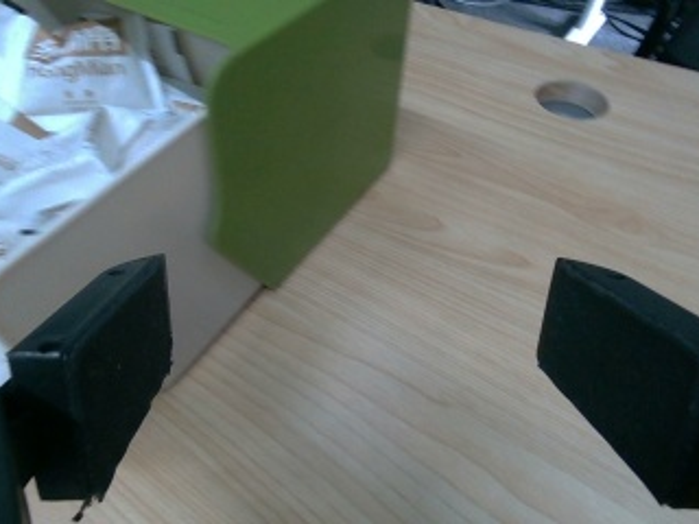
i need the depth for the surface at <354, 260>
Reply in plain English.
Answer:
The surface at <354, 260> is at a depth of 0.258 m.
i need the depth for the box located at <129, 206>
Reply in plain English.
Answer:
The box located at <129, 206> is at a depth of 0.134 m.
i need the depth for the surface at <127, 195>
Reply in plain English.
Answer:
The surface at <127, 195> is at a depth of 0.131 m.
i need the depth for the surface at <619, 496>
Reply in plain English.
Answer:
The surface at <619, 496> is at a depth of 0.190 m.
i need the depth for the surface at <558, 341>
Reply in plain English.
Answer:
The surface at <558, 341> is at a depth of 0.094 m.
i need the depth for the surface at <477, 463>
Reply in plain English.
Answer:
The surface at <477, 463> is at a depth of 0.194 m.
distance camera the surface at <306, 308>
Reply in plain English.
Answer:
From the viewpoint of this photo, the surface at <306, 308> is 0.237 m away.
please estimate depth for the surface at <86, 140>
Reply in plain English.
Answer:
The surface at <86, 140> sits 0.145 m from the camera.
